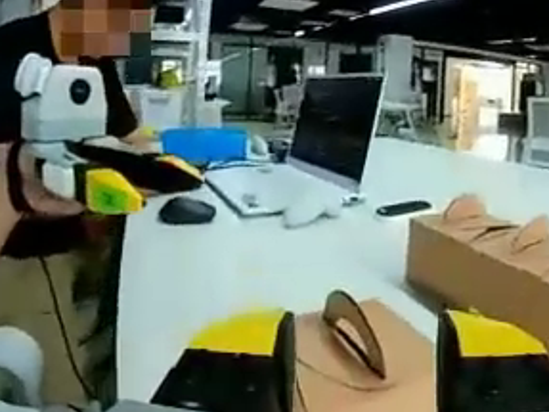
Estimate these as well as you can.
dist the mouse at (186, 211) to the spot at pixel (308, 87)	52cm
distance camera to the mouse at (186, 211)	68cm
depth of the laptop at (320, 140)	93cm
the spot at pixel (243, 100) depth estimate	595cm
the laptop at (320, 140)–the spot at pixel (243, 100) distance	525cm
